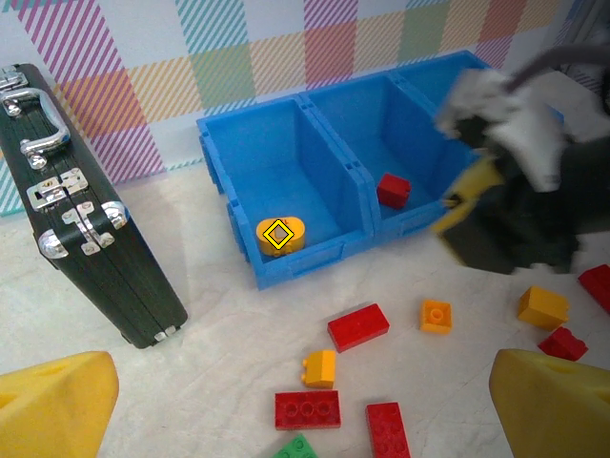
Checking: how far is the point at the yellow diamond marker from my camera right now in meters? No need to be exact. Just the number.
0.48
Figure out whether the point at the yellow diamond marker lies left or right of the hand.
left
